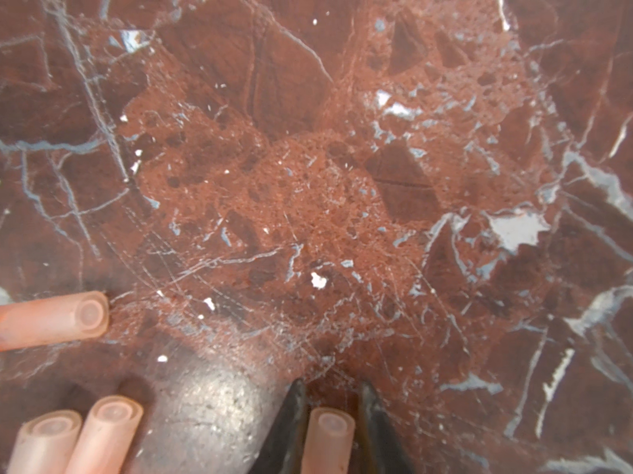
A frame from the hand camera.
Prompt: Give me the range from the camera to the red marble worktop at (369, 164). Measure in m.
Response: 0.106 metres.

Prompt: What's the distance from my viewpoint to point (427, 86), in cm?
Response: About 10.7 centimetres from the camera.

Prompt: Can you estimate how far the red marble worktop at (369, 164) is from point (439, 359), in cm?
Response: Around 7.4 centimetres, point to point.

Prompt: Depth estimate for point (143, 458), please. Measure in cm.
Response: Point (143, 458) sits about 10.0 centimetres away.

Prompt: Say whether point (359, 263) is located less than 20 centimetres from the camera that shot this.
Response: yes

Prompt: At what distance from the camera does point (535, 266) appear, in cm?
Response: Roughly 9.7 centimetres from the viewpoint.

